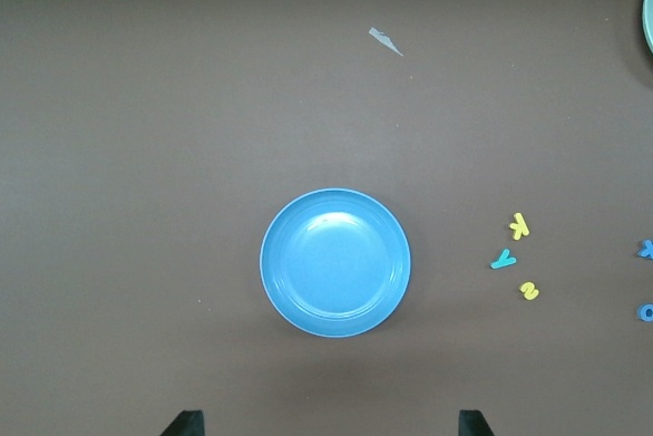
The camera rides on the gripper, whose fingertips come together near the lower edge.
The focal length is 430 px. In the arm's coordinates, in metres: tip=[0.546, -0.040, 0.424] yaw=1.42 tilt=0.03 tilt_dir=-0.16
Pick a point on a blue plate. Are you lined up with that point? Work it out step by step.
Blue plate: at (335, 257)
Going straight down, the gripper lands at: (352, 265)
Error right in the image ≈ -0.022 m
Error up in the image ≈ 0.011 m
Image right, in the arm's axes = (cos(yaw), sin(yaw)) = (cos(1.42), sin(1.42)) = (0.150, 0.989)
Image up, in the arm's axes = (-sin(yaw), cos(yaw)) = (-0.989, 0.150)
Move = error right × image right + error up × image up = -0.022 × (0.150, 0.989) + 0.011 × (-0.989, 0.150) = (-0.014, -0.020) m
Target = tip + move = (0.546, -0.040) + (-0.014, -0.020) = (0.532, -0.060) m
Length of the move = √((-0.014)² + (-0.020)²) = 0.024 m
Lined up (within 0.02 m)? 0.024 ≥ 0.02, so no
